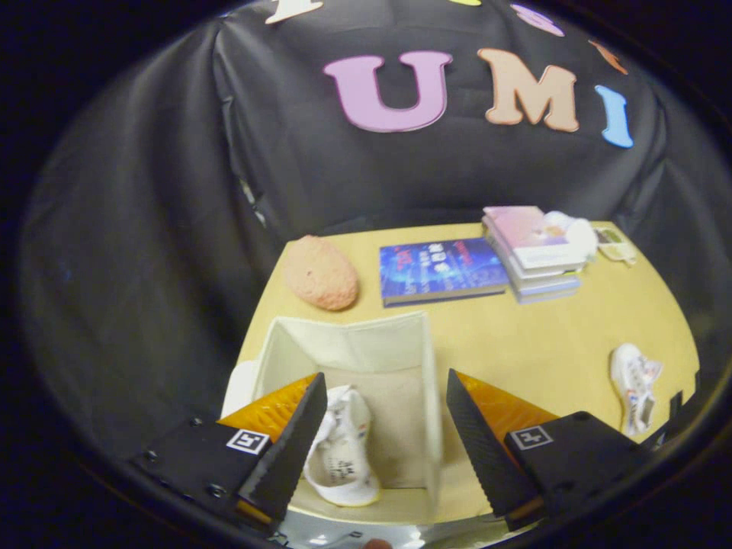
Distance, the surface at x=393, y=336 to the surface at x=475, y=136?
A) 634 millimetres B) 1039 millimetres C) 387 millimetres D) 1704 millimetres
-> A)
If I'm looking through this camera, how far away is the surface at x=191, y=207?
A) 542 millimetres B) 1119 millimetres C) 2311 millimetres
-> A)
closer one? the surface at x=393, y=336 / the surface at x=181, y=244
A) the surface at x=393, y=336 B) the surface at x=181, y=244
-> A)
